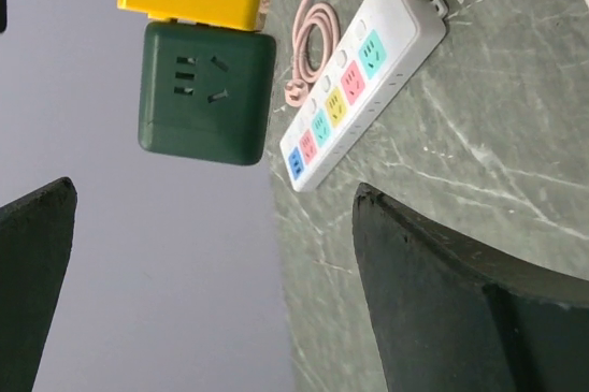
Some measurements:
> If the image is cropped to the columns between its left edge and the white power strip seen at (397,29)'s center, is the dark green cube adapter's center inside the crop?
Yes.
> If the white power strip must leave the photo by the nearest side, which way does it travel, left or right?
Right.
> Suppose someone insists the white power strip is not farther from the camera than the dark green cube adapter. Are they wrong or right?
Wrong.
